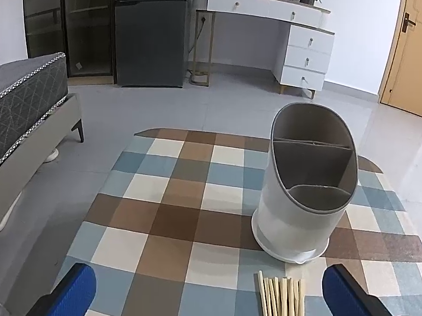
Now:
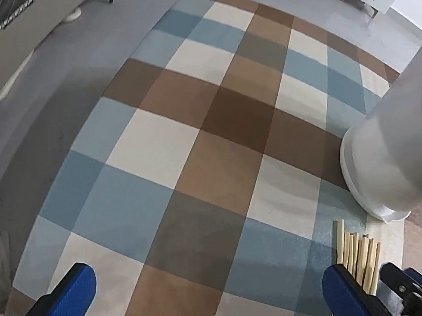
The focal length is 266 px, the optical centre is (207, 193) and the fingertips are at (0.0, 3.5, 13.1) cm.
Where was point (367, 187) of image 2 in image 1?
[275, 243]
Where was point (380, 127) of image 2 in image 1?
[264, 198]
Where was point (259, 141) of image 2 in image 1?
[189, 234]
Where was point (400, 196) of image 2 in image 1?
[295, 239]
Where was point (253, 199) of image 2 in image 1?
[188, 271]
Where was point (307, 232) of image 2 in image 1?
[232, 285]
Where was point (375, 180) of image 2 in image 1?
[275, 236]
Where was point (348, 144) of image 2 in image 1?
[254, 218]
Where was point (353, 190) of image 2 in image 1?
[265, 249]
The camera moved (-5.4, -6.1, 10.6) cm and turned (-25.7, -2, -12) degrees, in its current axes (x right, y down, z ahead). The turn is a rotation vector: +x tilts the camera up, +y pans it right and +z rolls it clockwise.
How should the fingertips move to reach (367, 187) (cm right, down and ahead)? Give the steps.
Same point in image 1: (275, 243)
Lens distortion: too large to triangulate
Depth ≈ 21.2 cm
Right of the camera ≈ 14.7 cm
Down from the camera ≈ -0.5 cm
Offset = (right, down, depth) − fingertips = (14.7, -0.5, 21.2) − (0.0, 3.5, 13.1) = (14.7, -4.0, 8.1) cm
If I closed now, would that point be between the fingertips? no
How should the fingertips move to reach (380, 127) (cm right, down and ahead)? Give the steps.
Same point in image 1: (264, 198)
Lens distortion: too large to triangulate
Depth ≈ 18.5 cm
Right of the camera ≈ 14.5 cm
Down from the camera ≈ -5.6 cm
Offset = (right, down, depth) − fingertips = (14.5, -5.6, 18.5) − (0.0, 3.5, 13.1) = (14.5, -9.1, 5.4) cm
If I closed now, would that point be between the fingertips? no
